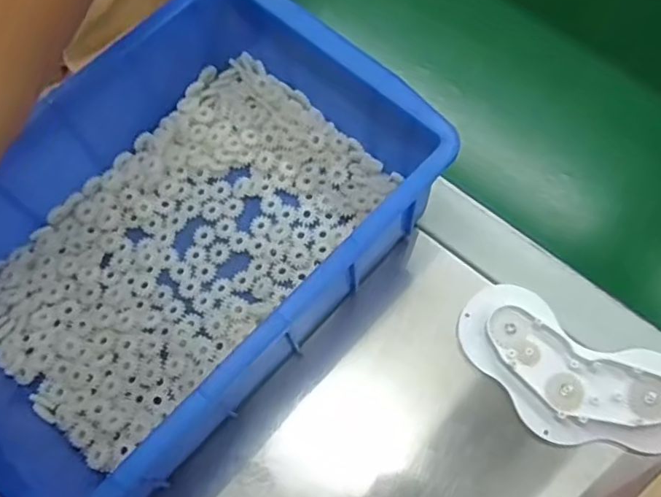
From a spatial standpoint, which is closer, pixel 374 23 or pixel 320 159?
pixel 320 159

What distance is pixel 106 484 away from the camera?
0.883 feet

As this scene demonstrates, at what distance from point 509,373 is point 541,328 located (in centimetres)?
3.8

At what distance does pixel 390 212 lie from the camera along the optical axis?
0.322m

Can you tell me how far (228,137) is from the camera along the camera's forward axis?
1.384ft

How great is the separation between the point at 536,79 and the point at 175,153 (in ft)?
3.369

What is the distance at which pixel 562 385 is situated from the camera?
0.346 meters

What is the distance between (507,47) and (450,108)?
0.572 feet

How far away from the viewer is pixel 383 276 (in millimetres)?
418

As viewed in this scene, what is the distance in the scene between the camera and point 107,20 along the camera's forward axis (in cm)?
44.9

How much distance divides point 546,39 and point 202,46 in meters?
0.981

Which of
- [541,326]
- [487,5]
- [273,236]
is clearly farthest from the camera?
[487,5]

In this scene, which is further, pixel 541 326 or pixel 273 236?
pixel 273 236

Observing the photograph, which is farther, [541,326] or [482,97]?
[482,97]

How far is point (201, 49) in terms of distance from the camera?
416 millimetres

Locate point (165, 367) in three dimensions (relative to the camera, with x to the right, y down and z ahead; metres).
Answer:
(-0.104, 0.076, 0.366)

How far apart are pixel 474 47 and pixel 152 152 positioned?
1.012m

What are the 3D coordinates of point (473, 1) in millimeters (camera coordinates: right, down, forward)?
(297, -504, 1214)

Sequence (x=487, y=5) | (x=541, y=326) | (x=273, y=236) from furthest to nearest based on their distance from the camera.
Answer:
(x=487, y=5) > (x=273, y=236) > (x=541, y=326)

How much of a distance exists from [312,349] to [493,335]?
0.123m

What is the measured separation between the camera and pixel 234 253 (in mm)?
400

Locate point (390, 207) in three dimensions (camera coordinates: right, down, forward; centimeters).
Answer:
(3.4, -2.2, 32.0)

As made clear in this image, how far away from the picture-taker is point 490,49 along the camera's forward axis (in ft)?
4.094
